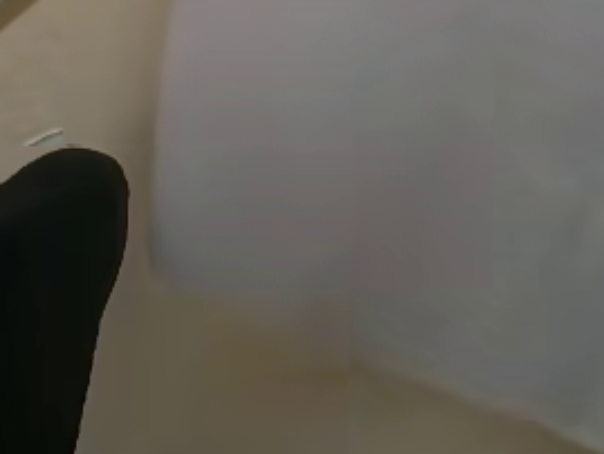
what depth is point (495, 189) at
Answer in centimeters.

Roughly 10.1 centimeters from the viewpoint.

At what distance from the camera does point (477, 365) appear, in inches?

Close to 4.1 inches.

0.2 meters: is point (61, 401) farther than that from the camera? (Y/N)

N

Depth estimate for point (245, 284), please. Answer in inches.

Close to 4.1 inches.

